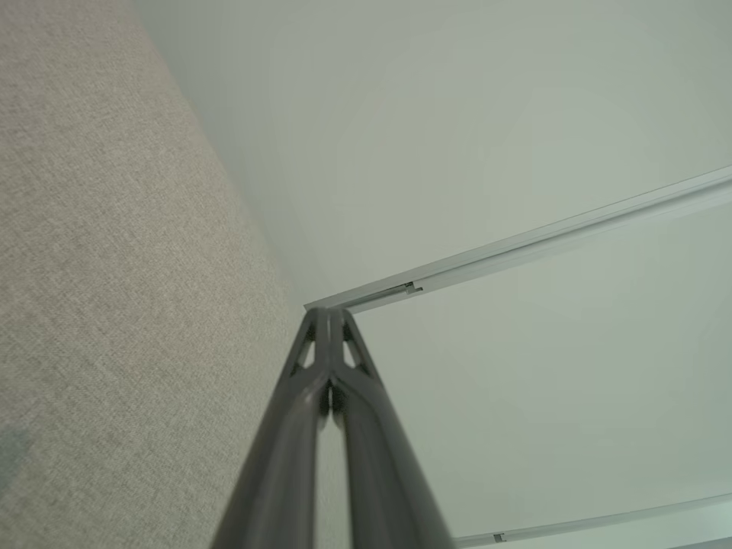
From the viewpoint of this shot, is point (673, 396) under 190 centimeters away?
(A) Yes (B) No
(A) Yes
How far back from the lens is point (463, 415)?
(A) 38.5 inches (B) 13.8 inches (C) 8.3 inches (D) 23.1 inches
(A) 38.5 inches
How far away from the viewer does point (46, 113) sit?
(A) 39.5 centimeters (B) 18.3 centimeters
(B) 18.3 centimeters
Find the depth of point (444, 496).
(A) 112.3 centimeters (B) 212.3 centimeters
(A) 112.3 centimeters
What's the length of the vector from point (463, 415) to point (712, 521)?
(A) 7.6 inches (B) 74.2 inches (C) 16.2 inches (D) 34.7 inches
(D) 34.7 inches
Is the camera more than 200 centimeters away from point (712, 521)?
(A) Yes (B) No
(B) No
